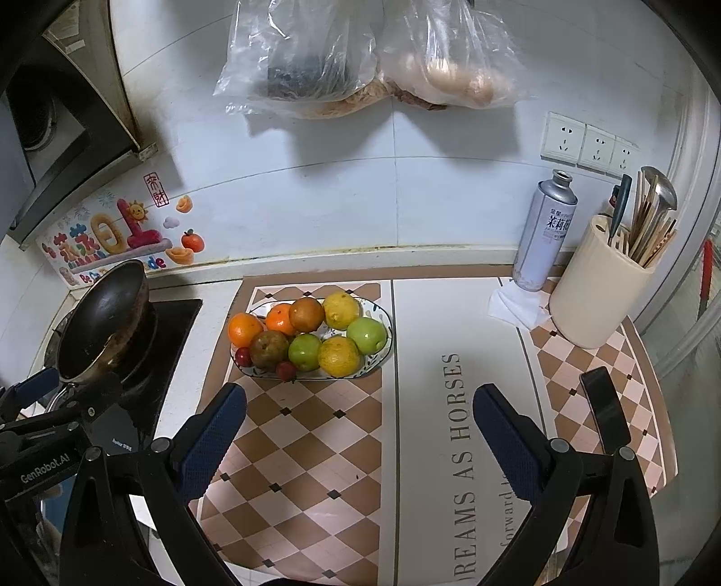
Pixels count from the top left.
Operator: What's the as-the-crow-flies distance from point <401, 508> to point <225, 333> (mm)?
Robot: 436
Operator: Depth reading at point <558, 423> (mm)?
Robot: 322
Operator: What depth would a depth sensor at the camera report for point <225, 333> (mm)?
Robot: 504
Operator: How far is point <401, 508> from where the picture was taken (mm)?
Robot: 288
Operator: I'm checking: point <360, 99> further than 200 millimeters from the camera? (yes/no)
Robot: yes
